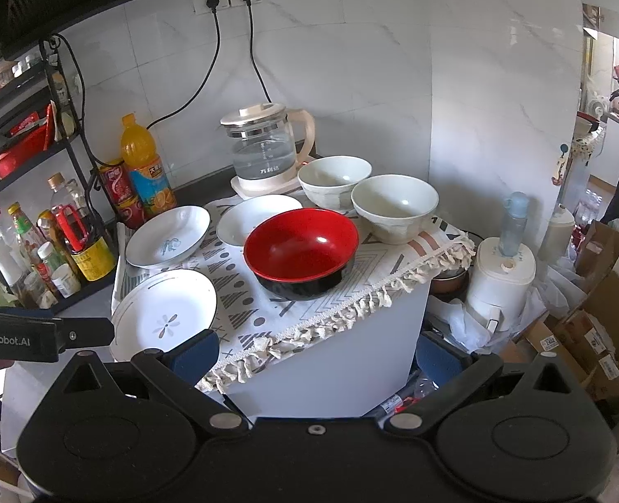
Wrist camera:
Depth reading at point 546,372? Around 6.5 cm.
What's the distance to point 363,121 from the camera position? Around 94.9 cm.
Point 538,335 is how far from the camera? Around 67.4 cm.
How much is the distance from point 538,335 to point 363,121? Around 86.5 cm.
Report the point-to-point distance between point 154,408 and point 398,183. Around 57.8 cm.
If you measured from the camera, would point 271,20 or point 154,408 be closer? Point 154,408.
